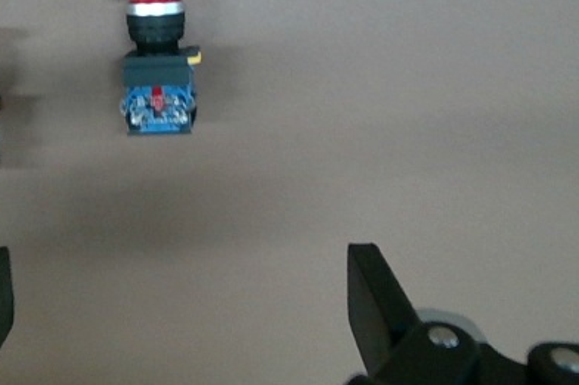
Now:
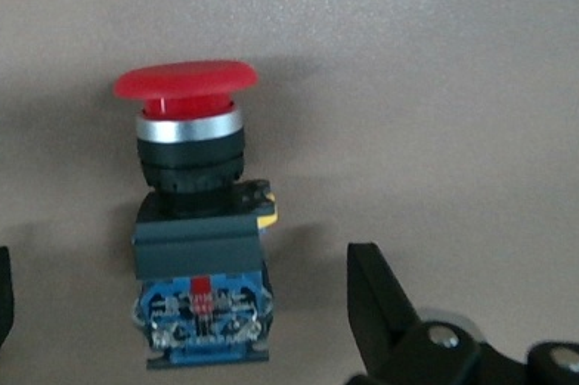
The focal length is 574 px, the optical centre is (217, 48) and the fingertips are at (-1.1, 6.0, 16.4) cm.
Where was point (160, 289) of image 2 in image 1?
[135, 93]
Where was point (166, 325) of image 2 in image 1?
[138, 112]
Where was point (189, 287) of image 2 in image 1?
[151, 92]
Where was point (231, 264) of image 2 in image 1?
[173, 81]
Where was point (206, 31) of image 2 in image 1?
out of view
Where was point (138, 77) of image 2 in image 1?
out of view
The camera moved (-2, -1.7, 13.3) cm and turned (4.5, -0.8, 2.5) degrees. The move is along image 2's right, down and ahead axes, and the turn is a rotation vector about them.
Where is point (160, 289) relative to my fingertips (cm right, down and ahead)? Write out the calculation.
Same point in image 1: (135, 93)
Lens distortion: small
With the camera's turn undone = (135, 93) rotated by (-4.5, 0.8, -2.5) degrees = (145, 142)
Parallax in y = 142 - 289 = -147 px
Pixels from centre = 142 - 48 = 94 px
Depth = (focal length * move down - pixels from centre * move ahead) / parallax = (574 * (-1.7) - 94 * 13.3) / (-147) = (-975.8 - 1250.2) / (-147) = -2226 / (-147) = 15.1 cm
Right of the camera = (x - centre x) * depth / focal length = (160 - 217) * 15.1 / 574 = -1.5 cm
Down from the camera = (y - centre y) * depth / focal length = (289 - 48) * 15.1 / 574 = 6.3 cm
From the fingertips = (right, down, depth) - fingertips = (-1.5, 6.3, 15.1) - (-1.1, 6.0, 16.4) = (-0.4, 0.3, -1.3) cm
If I closed now, would that point be between the fingertips? yes
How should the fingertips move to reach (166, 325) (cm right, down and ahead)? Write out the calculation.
Same point in image 1: (138, 112)
Lens distortion: small
With the camera's turn undone = (138, 112) rotated by (-4.5, 0.8, -2.5) degrees = (149, 161)
Parallax in y = 161 - 325 = -164 px
Pixels from centre = 161 - 48 = 113 px
Depth = (focal length * move down - pixels from centre * move ahead) / parallax = (574 * (-1.7) - 113 * 13.3) / (-164) = (-975.8 - 1502.9) / (-164) = -2478.7 / (-164) = 15.1 cm
Right of the camera = (x - centre x) * depth / focal length = (166 - 217) * 15.1 / 574 = -1.3 cm
Down from the camera = (y - centre y) * depth / focal length = (325 - 48) * 15.1 / 574 = 7.3 cm
From the fingertips = (right, down, depth) - fingertips = (-1.3, 7.3, 15.1) - (-1.1, 6.0, 16.4) = (-0.2, 1.3, -1.3) cm
If I closed now, would that point be between the fingertips? maybe
